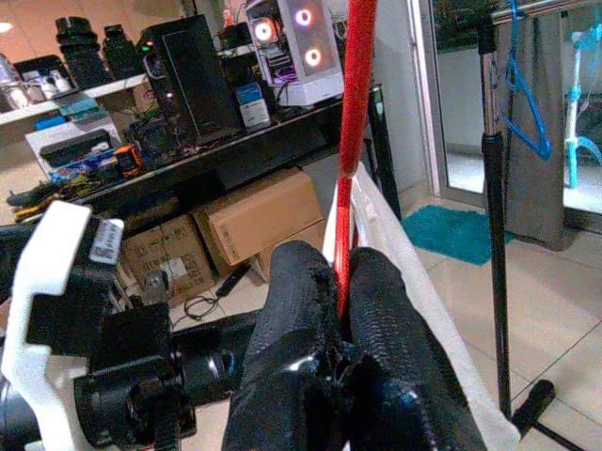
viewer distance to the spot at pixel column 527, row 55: 106 cm
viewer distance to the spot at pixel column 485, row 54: 60 cm
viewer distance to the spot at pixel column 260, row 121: 138 cm
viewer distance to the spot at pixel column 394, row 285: 8 cm
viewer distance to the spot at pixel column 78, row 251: 13 cm
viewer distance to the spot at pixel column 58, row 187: 121 cm
